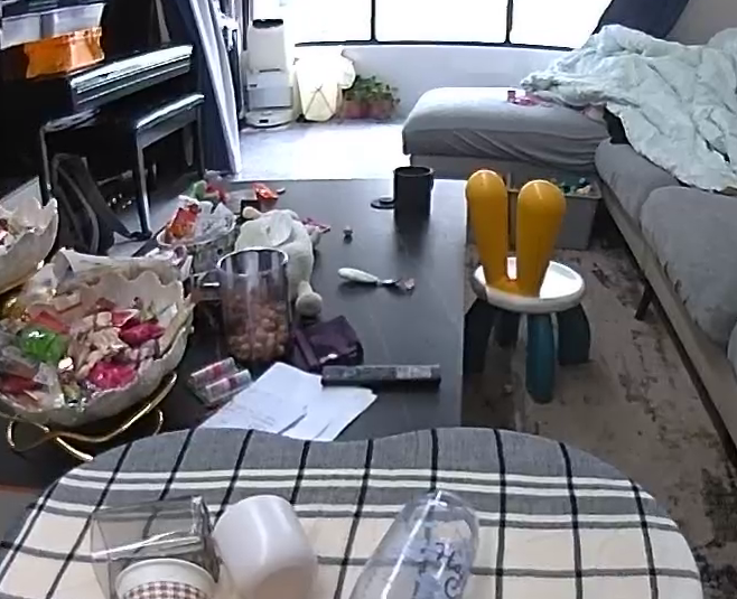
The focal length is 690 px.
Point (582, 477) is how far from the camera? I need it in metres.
0.582 metres.
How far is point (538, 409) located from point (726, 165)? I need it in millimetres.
992 millimetres.
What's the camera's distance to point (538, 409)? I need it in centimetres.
152.8 centimetres.
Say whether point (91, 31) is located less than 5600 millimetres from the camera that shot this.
Yes.
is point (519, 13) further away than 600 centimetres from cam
No.
